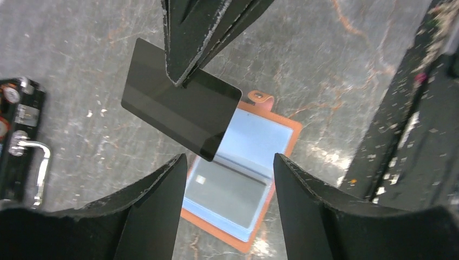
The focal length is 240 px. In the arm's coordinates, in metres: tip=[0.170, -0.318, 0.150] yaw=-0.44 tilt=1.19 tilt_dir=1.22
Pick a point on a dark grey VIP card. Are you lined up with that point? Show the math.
Dark grey VIP card: pixel (188, 112)
Where the gripper would land, going straight down: (256, 178)
Gap right in the picture ≈ -0.025 m
Gap up in the picture ≈ 0.030 m
Picture right, in the arm's axes = (cos(yaw), sin(yaw)) = (cos(-0.44), sin(-0.44)) = (0.905, -0.426)
Picture up, in the arm's axes = (-sin(yaw), cos(yaw)) = (0.426, 0.905)
Move = gap right * picture right + gap up * picture up = -0.025 * (0.905, -0.426) + 0.030 * (0.426, 0.905) = (-0.010, 0.038) m
Goal = tip + move = (0.170, -0.318) + (-0.010, 0.038) = (0.160, -0.280) m
Length of the move = sqrt((-0.010)^2 + 0.038^2) = 0.039 m
Lined up (within 0.02 m)? 0.039 >= 0.02, so no
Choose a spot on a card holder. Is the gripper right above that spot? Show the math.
Card holder: pixel (230, 182)
Where the gripper would land, going straight down: (256, 178)
Gap right in the picture ≈ -0.030 m
Gap up in the picture ≈ -0.003 m
Picture right, in the arm's axes = (cos(yaw), sin(yaw)) = (cos(-0.44), sin(-0.44)) = (0.905, -0.426)
Picture up, in the arm's axes = (-sin(yaw), cos(yaw)) = (0.426, 0.905)
Move = gap right * picture right + gap up * picture up = -0.030 * (0.905, -0.426) + (-0.003) * (0.426, 0.905) = (-0.028, 0.010) m
Goal = tip + move = (0.170, -0.318) + (-0.028, 0.010) = (0.142, -0.308) m
Length of the move = sqrt((-0.028)^2 + 0.010^2) = 0.030 m
Lined up (within 0.02 m)? 0.030 >= 0.02, so no
